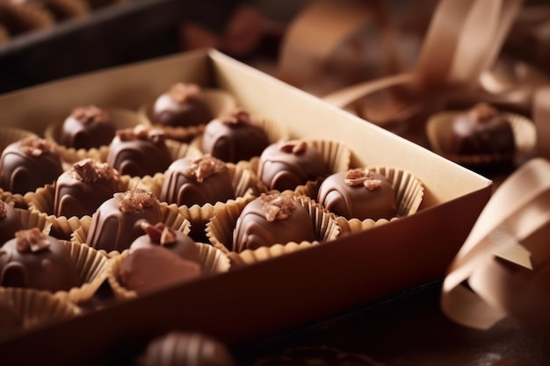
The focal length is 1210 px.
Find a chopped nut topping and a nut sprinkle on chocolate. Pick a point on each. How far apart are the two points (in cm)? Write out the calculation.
Chopped nut topping: pixel (92, 171), depth ≈ 46.1 cm
Nut sprinkle on chocolate: pixel (32, 240), depth ≈ 40.4 cm
Offset in the image plane ≈ 2.6 cm
Depth offset = 46.1 − 40.4 = 5.7 cm
Distance = √(offset in the image plane² + depth offset²) = √(2.6² + 5.7²) = 6.3 cm
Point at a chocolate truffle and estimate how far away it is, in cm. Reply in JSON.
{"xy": [271, 223], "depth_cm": 42.6}
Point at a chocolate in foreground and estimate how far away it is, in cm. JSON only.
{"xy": [155, 269], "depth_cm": 40.0}
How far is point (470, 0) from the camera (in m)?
0.566
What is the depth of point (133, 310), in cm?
36.2
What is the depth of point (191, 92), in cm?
55.5
